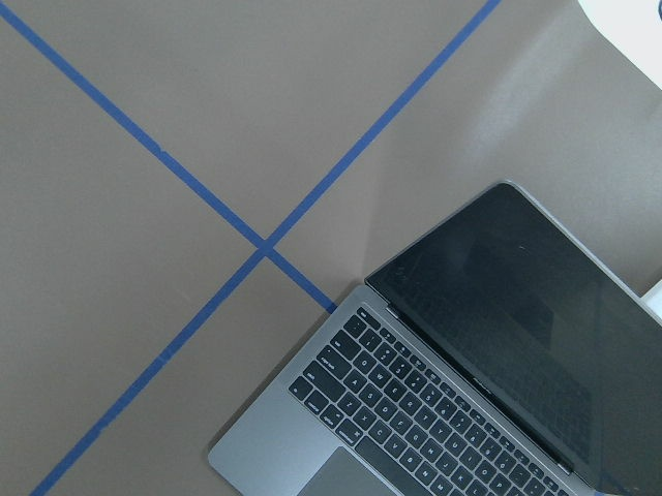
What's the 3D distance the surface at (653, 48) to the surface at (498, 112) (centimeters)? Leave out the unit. 19.2
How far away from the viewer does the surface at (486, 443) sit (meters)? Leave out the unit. 0.454
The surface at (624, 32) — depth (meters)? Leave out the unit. 0.506
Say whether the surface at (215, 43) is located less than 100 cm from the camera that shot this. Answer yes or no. Yes
